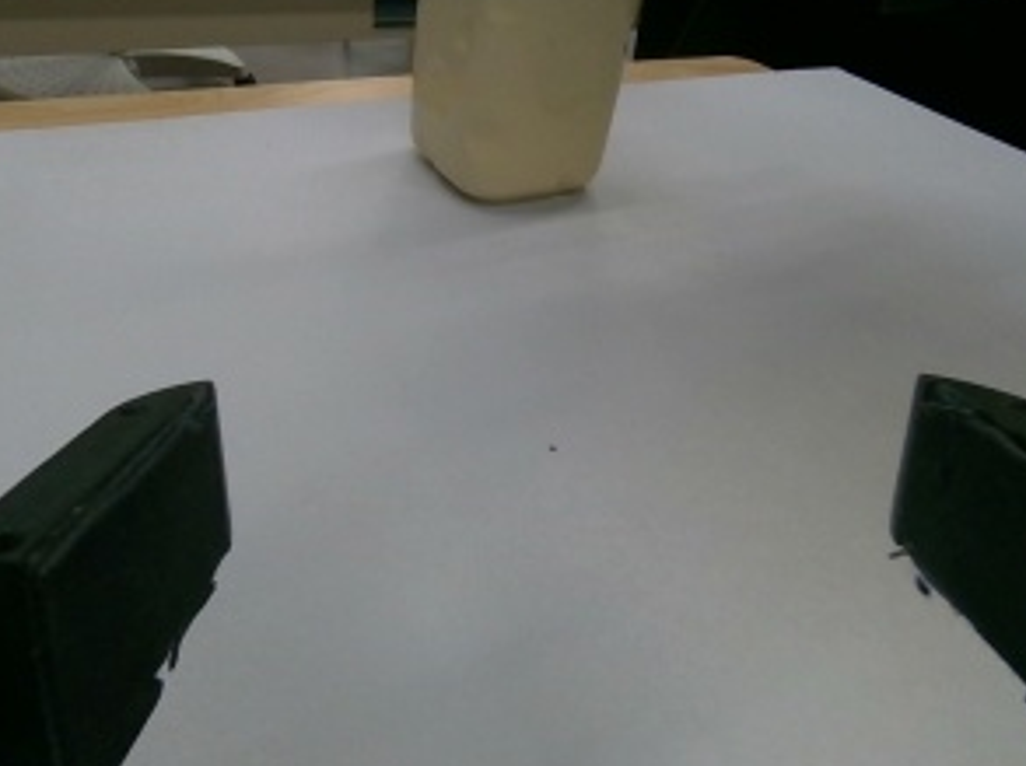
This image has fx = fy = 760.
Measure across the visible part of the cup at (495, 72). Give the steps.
Actual size ~ 9.9 cm
Endpoints: (413, 69), (623, 77)
Apparent size = sqrt((623 - 413)**2 + (77 - 69)**2) = 210 px
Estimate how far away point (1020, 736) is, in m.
0.185
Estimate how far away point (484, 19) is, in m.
0.311
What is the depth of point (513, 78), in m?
0.326
